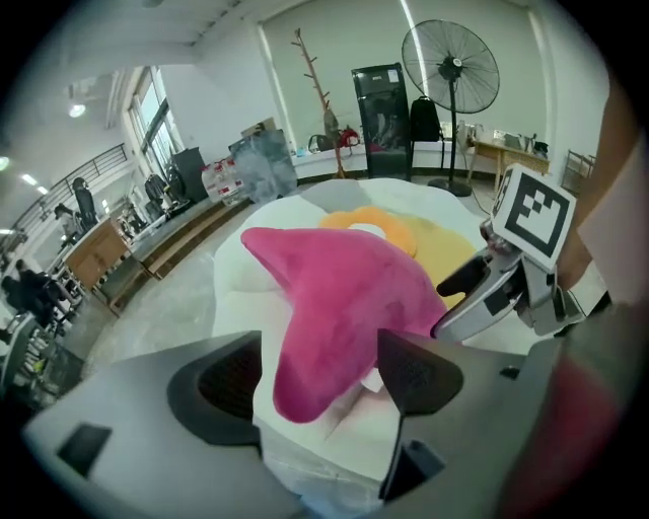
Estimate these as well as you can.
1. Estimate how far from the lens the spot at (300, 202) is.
0.59 metres.
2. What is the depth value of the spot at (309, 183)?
2.11 metres.
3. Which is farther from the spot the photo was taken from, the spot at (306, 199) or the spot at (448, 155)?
The spot at (448, 155).
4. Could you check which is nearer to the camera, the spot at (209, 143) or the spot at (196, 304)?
The spot at (196, 304).
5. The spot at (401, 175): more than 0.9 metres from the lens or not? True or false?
True.
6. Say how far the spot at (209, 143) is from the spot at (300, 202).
3.07 metres.
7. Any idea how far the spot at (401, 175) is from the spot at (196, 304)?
1.81 metres.
